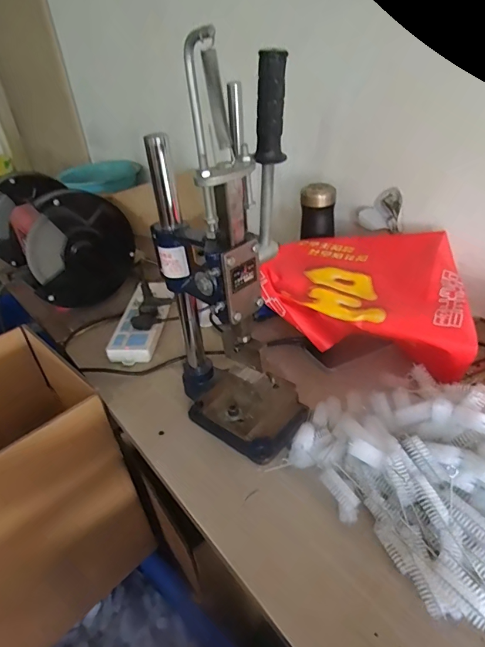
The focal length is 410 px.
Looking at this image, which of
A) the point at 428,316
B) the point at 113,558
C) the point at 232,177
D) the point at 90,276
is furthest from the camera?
the point at 90,276

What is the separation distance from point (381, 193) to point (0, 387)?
34.19 inches

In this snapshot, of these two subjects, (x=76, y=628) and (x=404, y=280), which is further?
(x=76, y=628)

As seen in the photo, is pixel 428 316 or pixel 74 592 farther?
pixel 74 592

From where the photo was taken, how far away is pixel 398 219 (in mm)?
818

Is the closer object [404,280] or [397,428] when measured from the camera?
[397,428]

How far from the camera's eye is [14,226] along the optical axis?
3.176ft

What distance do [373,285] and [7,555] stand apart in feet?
2.29

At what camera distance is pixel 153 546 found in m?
0.86

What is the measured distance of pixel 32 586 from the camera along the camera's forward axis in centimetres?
65.0

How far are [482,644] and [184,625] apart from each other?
79.3cm

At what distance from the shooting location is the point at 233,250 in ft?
1.43

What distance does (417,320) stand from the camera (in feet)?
1.90

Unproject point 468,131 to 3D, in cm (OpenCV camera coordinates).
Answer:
(39.5, -33.5, 72.4)

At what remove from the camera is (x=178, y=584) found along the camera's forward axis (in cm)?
101.9

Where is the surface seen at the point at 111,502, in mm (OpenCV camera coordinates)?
(-228, 312, 722)

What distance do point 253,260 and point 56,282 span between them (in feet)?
1.73

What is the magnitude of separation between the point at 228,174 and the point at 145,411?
0.41 meters

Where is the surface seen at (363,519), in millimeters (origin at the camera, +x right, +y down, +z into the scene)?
(134, 218, 460)

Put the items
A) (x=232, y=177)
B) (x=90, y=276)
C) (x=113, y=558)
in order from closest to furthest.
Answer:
(x=232, y=177) < (x=113, y=558) < (x=90, y=276)

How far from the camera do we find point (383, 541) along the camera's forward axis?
1.419 ft

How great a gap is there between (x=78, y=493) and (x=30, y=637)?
0.25 m

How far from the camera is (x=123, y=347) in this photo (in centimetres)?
74.5
